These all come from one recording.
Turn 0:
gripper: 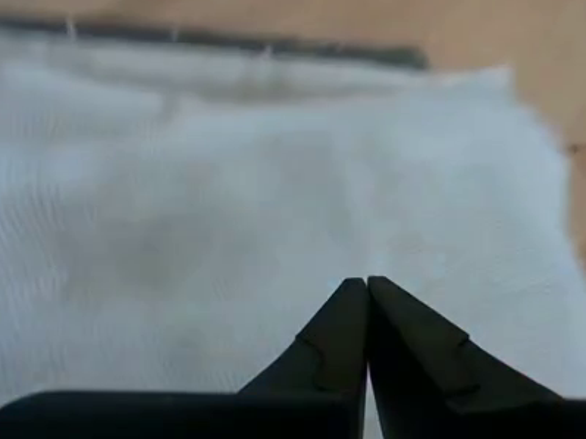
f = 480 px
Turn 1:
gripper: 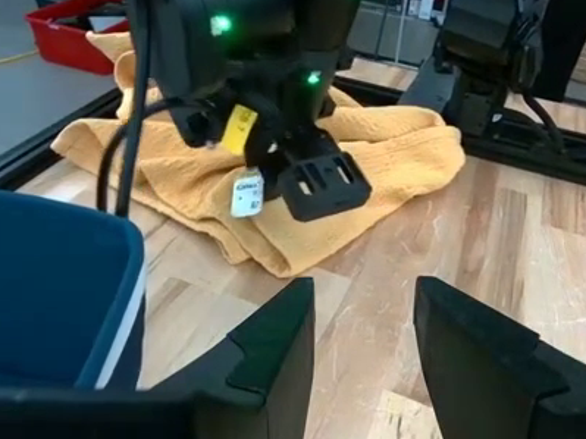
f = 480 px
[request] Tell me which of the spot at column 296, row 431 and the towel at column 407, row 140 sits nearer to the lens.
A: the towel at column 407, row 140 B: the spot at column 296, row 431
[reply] B
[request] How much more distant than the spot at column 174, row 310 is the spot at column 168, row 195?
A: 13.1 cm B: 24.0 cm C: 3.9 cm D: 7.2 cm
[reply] D
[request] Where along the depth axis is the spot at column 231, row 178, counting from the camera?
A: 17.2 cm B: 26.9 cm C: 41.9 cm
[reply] C
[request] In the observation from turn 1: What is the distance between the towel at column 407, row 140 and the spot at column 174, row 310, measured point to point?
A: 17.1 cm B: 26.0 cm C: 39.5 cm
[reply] B
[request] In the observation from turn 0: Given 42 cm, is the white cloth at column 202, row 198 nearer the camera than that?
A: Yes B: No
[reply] A
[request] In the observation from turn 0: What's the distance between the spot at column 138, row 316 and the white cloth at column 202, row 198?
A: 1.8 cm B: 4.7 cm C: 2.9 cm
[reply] B
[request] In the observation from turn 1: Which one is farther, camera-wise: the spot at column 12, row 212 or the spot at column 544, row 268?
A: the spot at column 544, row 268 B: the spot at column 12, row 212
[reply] A
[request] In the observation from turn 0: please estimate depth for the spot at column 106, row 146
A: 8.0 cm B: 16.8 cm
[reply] B
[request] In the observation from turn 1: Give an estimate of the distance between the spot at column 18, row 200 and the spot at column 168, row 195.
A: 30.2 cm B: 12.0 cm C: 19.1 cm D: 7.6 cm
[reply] C
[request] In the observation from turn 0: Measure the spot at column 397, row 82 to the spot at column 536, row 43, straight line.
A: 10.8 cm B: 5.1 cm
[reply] A
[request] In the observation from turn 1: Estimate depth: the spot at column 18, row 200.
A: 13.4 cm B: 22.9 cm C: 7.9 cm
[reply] B
